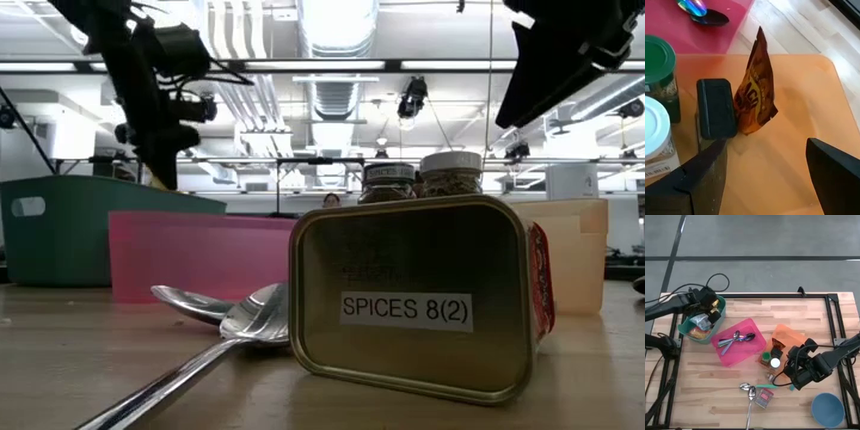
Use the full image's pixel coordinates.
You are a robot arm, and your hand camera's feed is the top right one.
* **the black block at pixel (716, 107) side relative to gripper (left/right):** Left
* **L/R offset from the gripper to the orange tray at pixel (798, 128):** Right 5.4 cm
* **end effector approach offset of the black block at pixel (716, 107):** 7.8 cm
